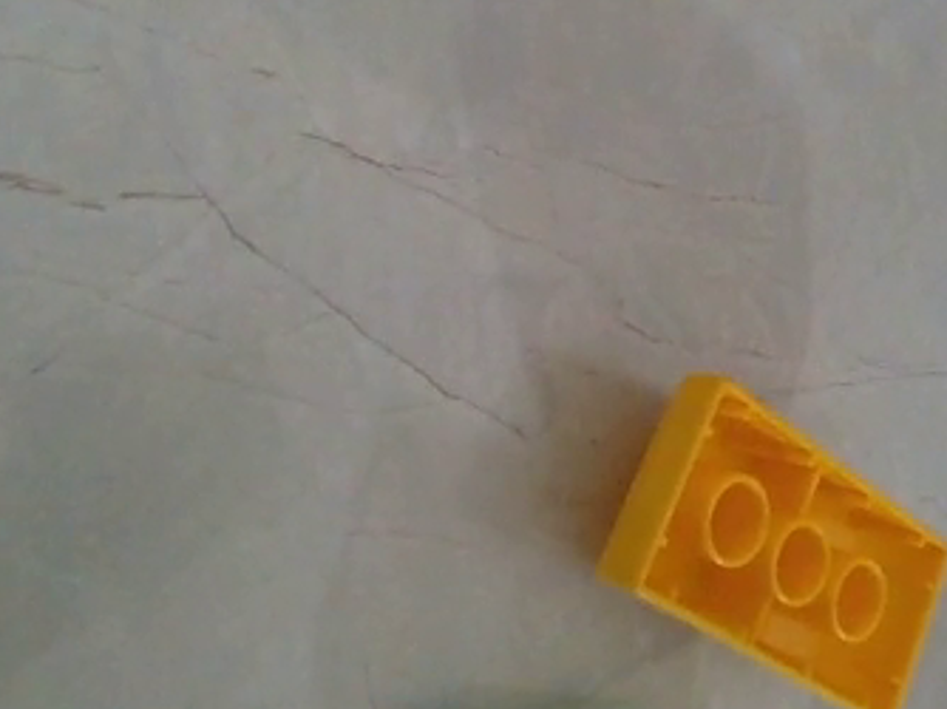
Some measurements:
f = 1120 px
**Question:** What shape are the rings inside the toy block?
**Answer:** Round, like circles

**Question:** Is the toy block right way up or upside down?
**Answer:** Tipped over, with its hollow underside showing

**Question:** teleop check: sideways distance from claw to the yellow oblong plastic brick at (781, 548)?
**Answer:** Right 44 millimeters.

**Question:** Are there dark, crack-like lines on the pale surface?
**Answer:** Yes, thin dark lines run across the pale surface.

